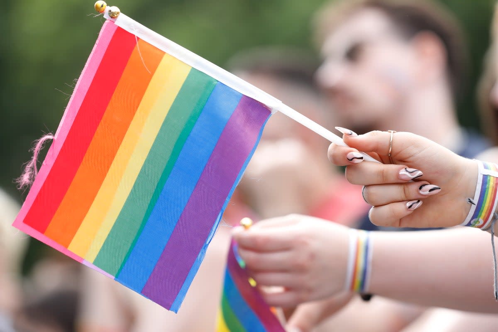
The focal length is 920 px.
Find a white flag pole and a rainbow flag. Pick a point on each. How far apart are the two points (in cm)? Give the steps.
White flag pole: pixel (221, 76), depth ≈ 79.9 cm
Rainbow flag: pixel (145, 160), depth ≈ 81.0 cm
Offset across the image ≈ 9.9 cm
Depth offset = 81.0 - 79.9 = 1.1 cm
Straight-line distance = √(offset across the image² + depth offset²) = √(9.9² + 1.1²) = 10.0 cm
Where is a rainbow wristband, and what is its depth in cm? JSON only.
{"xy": [359, 261], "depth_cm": 86.3}
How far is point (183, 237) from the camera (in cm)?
81.2
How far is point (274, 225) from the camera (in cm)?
88.2
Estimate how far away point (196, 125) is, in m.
0.807
